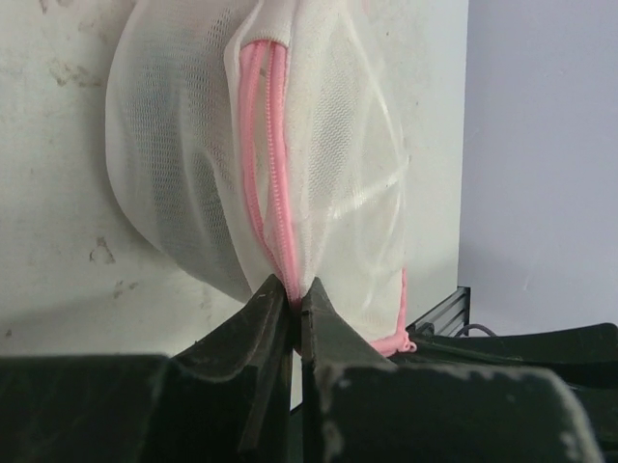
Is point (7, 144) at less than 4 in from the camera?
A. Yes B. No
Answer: B
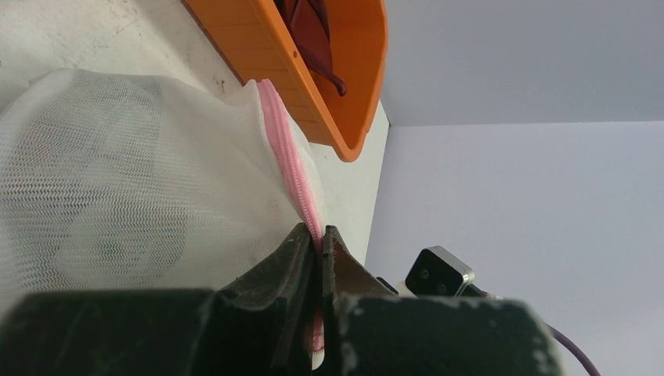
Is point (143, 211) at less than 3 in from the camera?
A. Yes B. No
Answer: B
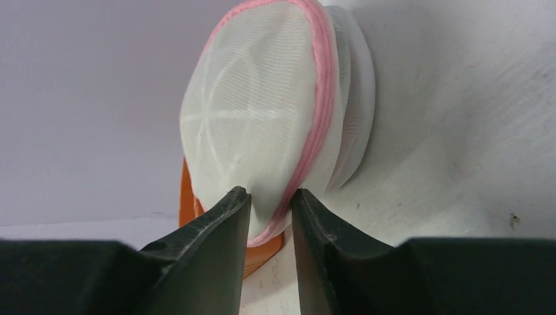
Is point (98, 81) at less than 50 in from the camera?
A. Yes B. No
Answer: A
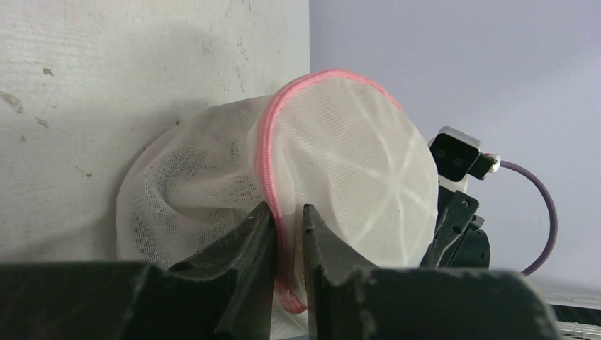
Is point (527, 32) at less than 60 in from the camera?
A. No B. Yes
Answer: B
